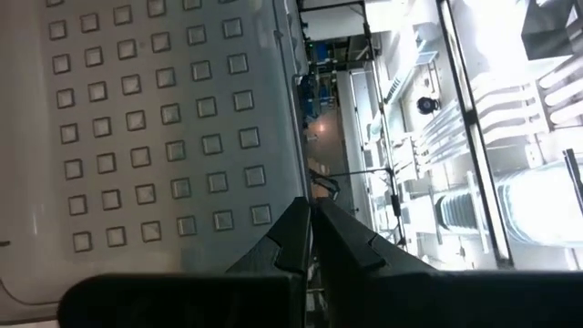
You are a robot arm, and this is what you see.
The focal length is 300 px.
Need depth of the spot at 26,122 from the camera. Measure in inches. Tell me briefly.

The spot at 26,122 lies at roughly 6.0 in from the camera.

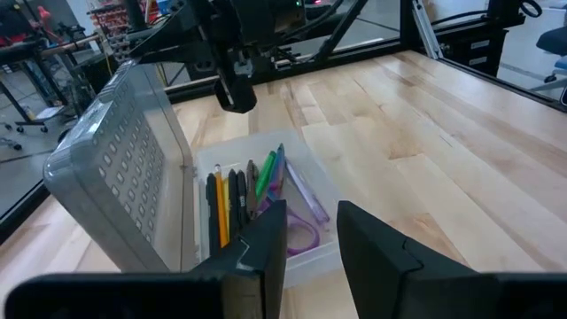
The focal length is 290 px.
Need depth of the spot at 400,281 from the camera. Measure in inches. Tell me briefly.

The spot at 400,281 lies at roughly 2.3 in from the camera.

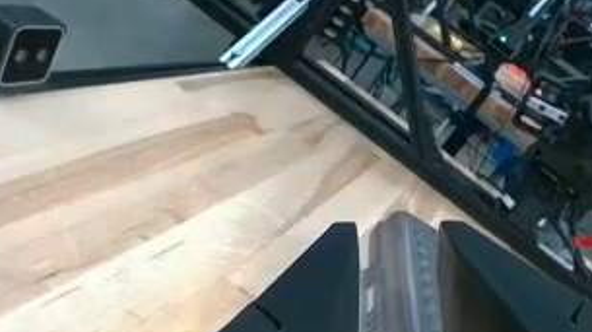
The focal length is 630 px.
Need depth of the spot at 292,199 from the camera. Measure in inches. Tell me briefly.

The spot at 292,199 lies at roughly 21.2 in from the camera.

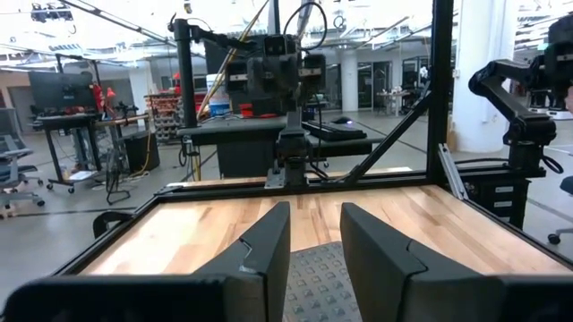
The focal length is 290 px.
Need depth of the spot at 178,246 from the camera. Measure in inches. Tell me briefly.

The spot at 178,246 lies at roughly 21.1 in from the camera.

